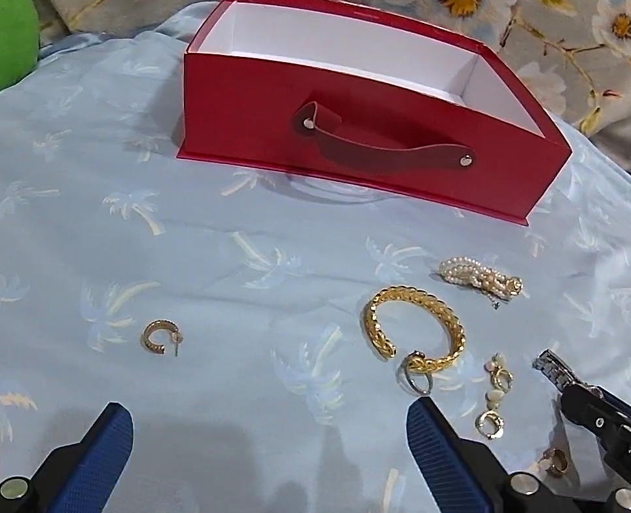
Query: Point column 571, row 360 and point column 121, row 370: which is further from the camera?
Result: Point column 571, row 360.
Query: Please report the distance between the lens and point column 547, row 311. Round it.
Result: 27 centimeters.
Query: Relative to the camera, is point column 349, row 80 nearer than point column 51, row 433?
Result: No.
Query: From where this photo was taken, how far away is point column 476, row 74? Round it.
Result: 47 centimeters.
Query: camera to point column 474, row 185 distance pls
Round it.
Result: 33 centimeters.
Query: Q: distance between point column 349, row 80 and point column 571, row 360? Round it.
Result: 25 centimeters.
